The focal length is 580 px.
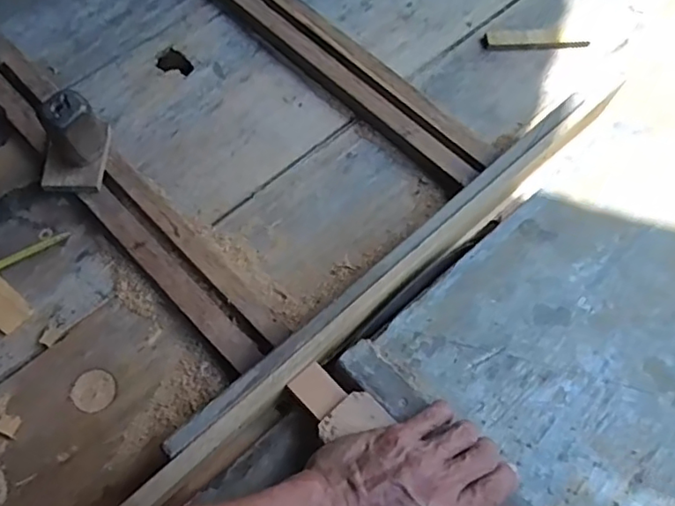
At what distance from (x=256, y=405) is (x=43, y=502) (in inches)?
6.98

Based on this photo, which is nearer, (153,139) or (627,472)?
(627,472)

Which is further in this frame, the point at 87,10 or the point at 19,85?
the point at 87,10

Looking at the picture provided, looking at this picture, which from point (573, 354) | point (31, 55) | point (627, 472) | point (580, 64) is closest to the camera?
point (627, 472)

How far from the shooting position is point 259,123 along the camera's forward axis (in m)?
0.601

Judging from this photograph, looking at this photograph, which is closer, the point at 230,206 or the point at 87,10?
the point at 230,206

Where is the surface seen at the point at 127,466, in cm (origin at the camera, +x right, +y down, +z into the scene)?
(-16.2, 16.5, 43.4)

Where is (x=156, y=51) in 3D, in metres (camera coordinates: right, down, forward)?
(-0.198, -0.219, 0.640)

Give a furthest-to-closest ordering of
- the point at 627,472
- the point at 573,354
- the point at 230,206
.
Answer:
1. the point at 230,206
2. the point at 573,354
3. the point at 627,472

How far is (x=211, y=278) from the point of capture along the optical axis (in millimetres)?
494

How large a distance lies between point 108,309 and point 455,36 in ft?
1.575

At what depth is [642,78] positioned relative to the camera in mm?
663

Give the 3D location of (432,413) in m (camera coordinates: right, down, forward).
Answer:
(0.067, 0.115, 0.416)

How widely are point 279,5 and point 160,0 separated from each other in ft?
0.469

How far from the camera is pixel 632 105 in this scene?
2.095 ft

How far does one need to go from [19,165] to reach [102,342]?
0.206 metres

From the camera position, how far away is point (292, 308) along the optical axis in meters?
0.502

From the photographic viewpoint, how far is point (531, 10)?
0.713 metres

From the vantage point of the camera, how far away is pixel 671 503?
0.443 m

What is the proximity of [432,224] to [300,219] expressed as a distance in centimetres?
12.8

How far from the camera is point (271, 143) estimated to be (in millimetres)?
590

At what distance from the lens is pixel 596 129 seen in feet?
2.032

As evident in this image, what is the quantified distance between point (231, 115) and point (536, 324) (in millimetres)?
357
